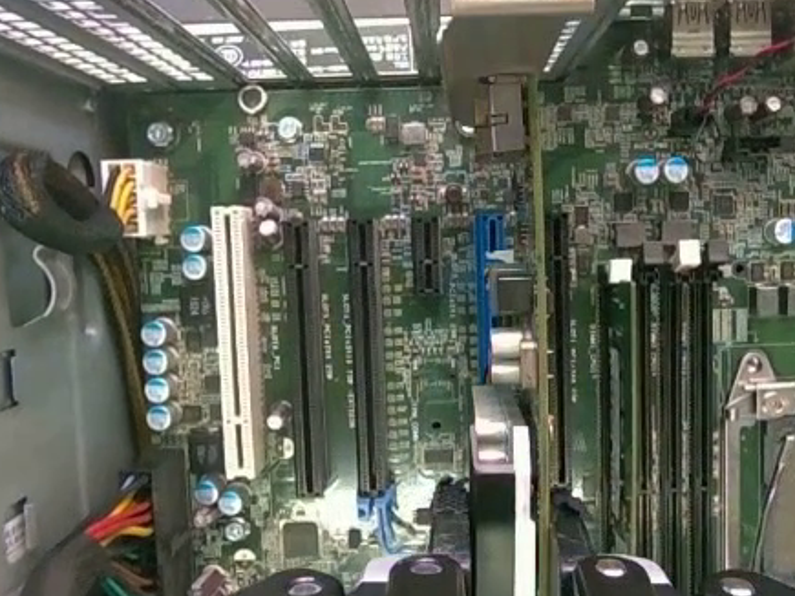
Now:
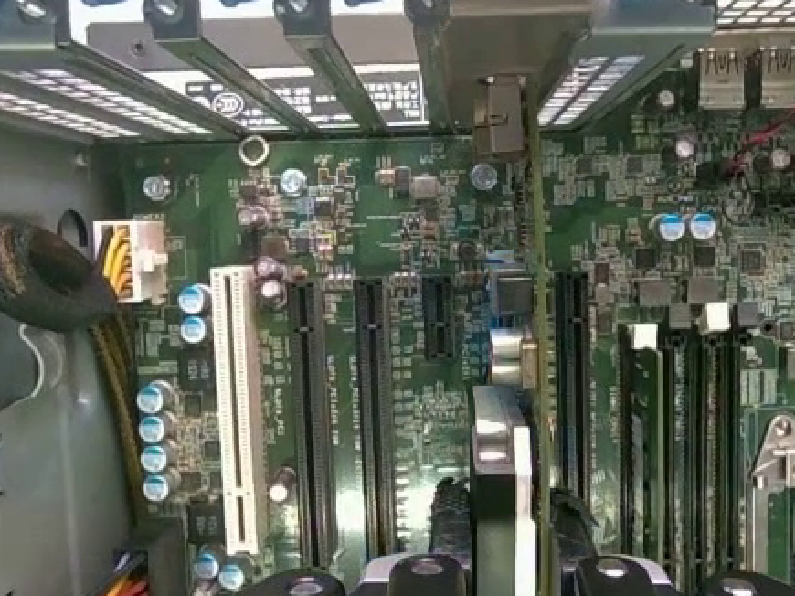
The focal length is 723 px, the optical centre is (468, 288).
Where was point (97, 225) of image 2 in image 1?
[105, 164]
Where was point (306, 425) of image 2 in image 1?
[301, 359]
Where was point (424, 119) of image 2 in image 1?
[413, 69]
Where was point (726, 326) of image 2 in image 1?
[697, 261]
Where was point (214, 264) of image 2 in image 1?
[215, 203]
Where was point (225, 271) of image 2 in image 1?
[225, 210]
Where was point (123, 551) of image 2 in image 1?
[128, 473]
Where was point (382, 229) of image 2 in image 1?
[374, 173]
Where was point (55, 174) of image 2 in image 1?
[66, 115]
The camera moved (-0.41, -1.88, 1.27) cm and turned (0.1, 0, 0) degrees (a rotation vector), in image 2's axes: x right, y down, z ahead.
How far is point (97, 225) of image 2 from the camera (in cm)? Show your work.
In image 1: (105, 164)
Lens distortion: small
Corrected for the turn = (105, 164) rotated by (-0.1, 0, 0) degrees = (105, 165)
Shift in y = 165 − 225 = -60 px
Pixels from centre = 165 − 288 = -123 px
Depth = (focal length × move down − pixels from centre × move ahead) ÷ shift = (723 × (-1.88) − (-123) × 1.27) ÷ (-60) = (-1359.24 − (-156.21)) ÷ (-60) = -1203.03 ÷ (-60) = 20.1 cm
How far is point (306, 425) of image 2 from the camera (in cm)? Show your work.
In image 1: (301, 359)
Lens distortion: small
Corrected for the turn = (301, 359) rotated by (-0.1, 0, 0) degrees = (301, 360)
Shift in y = 360 − 425 = -65 px
Pixels from centre = 360 − 288 = 72 px
Depth = (focal length × move down − pixels from centre × move ahead) ÷ shift = (723 × (-1.88) − 72 × 1.27) ÷ (-65) = (-1359.24 − 91.44) ÷ (-65) = -1450.68 ÷ (-65) = 22.3 cm
